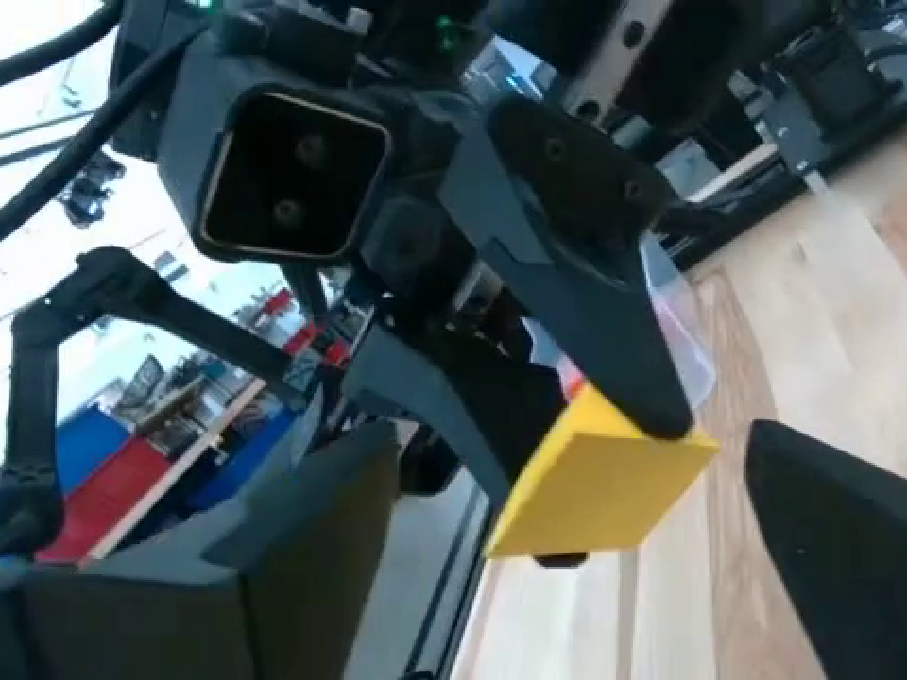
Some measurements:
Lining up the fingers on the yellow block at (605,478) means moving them 0.5 centimeters right and 0.5 centimeters down.
